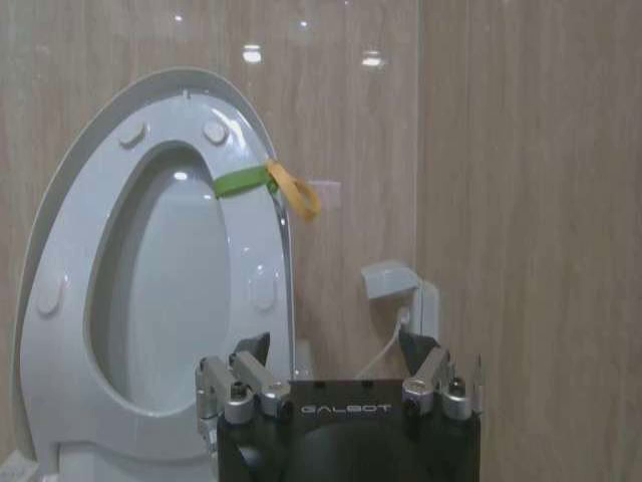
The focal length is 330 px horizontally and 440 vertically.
[INFO] closer: the spot at (74, 288) or the raised lid at (162, 261): the spot at (74, 288)
[INFO] nearer of the spot at (115, 369) and the spot at (580, 309): the spot at (580, 309)
[INFO] the spot at (233, 45) camera depth: 78 cm
[INFO] the spot at (50, 219) depth from viewpoint: 47 cm
[INFO] distant one of the spot at (186, 121), the spot at (402, 181): the spot at (402, 181)
[INFO] range the spot at (233, 45) to the raised lid at (162, 261): 46 cm
[INFO] distance between the spot at (115, 369) and the spot at (580, 309): 61 cm
